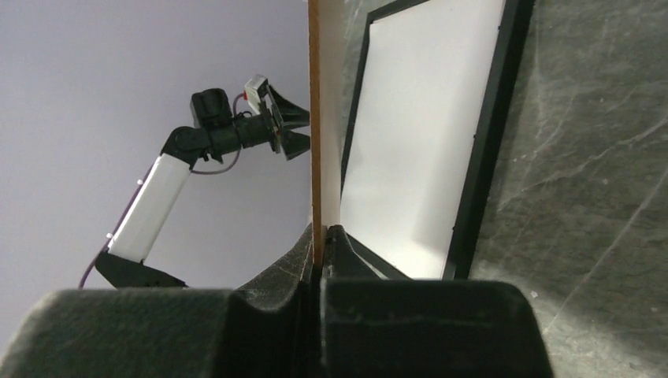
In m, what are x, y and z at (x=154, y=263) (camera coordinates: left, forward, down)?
(0.419, 0.764, 0.171)

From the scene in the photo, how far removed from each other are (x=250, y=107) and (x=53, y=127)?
379mm

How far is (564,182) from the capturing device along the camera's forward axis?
33.4 cm

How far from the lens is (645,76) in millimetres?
284

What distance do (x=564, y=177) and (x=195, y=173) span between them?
70.8cm

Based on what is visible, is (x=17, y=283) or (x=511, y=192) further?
(x=17, y=283)

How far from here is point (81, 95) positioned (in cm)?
67.5

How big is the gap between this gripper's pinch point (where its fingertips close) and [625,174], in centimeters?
29.0

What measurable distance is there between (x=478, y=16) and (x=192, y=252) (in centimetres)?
73.8

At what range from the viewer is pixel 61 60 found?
65.4 cm

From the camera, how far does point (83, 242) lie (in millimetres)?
709

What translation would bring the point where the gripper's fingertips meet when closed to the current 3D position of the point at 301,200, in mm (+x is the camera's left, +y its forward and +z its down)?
(97, 755, 15)

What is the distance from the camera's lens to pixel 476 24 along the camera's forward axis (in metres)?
0.443

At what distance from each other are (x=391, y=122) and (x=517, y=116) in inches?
9.51

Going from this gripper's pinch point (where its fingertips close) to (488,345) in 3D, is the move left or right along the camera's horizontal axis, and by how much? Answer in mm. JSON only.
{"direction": "right", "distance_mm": 19}

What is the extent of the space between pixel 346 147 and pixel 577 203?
1.515ft

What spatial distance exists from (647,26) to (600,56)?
0.036 m

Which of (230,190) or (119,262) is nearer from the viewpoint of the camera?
(119,262)

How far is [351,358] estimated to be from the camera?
0.095 feet

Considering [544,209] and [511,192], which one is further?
[511,192]

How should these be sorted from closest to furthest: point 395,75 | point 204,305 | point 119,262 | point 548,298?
point 204,305, point 548,298, point 119,262, point 395,75

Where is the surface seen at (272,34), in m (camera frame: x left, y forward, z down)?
(0.164, 0.822, -0.370)

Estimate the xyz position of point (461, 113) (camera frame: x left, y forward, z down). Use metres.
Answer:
(-0.162, 0.458, -0.100)

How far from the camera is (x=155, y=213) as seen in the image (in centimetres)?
55.0

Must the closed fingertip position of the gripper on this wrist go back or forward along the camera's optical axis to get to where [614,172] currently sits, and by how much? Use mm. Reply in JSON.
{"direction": "forward", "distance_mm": 148}

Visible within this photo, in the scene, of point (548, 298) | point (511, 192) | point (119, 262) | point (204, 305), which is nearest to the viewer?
point (204, 305)

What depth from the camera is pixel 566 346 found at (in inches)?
12.66
